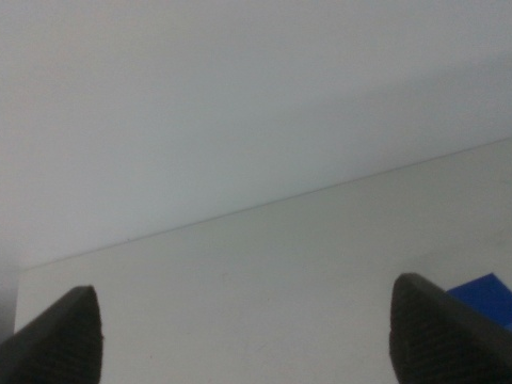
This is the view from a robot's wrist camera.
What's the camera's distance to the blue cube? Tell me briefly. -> 17.1 in, roughly.
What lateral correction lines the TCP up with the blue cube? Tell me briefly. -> Something like 9.0 in to the right.
